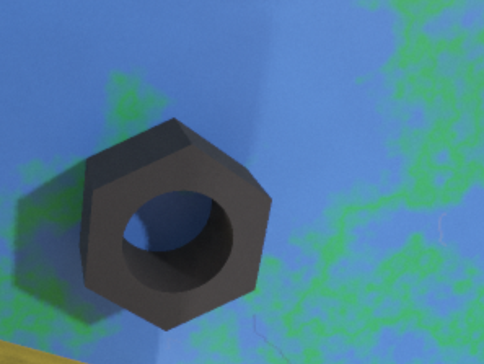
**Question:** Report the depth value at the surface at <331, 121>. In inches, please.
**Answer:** about 6.7 in

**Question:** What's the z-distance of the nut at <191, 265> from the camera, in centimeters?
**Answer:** about 16.2 cm

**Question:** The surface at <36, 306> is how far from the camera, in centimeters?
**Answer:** about 16.6 cm

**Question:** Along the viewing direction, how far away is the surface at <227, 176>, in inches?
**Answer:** about 5.7 in

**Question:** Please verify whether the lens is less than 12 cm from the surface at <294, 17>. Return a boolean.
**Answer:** false

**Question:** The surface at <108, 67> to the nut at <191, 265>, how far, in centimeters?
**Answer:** about 4.9 cm

